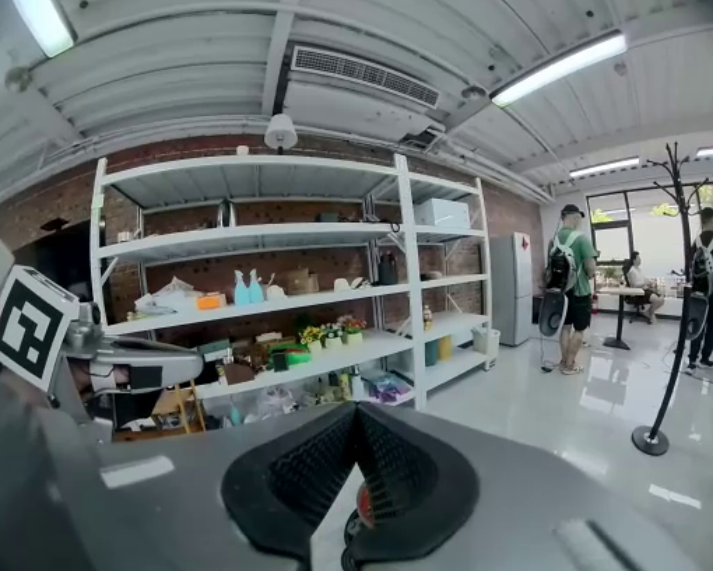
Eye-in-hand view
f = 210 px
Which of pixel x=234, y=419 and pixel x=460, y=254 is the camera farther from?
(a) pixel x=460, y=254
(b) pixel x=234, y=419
a
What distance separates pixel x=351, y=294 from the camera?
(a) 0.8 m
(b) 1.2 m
b
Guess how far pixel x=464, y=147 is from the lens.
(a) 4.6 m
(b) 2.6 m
b
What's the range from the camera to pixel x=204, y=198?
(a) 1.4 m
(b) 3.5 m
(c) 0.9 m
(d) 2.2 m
a
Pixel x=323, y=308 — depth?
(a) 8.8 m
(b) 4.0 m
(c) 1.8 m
c
